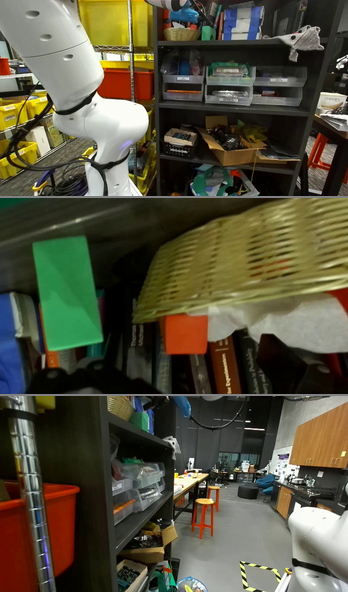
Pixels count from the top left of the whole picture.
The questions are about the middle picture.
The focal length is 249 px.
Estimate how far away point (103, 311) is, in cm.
34.6
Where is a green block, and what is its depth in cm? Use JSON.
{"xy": [66, 294], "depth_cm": 16.6}
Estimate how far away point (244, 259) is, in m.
0.160
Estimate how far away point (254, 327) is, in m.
0.205
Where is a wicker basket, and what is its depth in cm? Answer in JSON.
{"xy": [244, 257], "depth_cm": 16.1}
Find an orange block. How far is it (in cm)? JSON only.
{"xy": [186, 335], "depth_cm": 21.1}
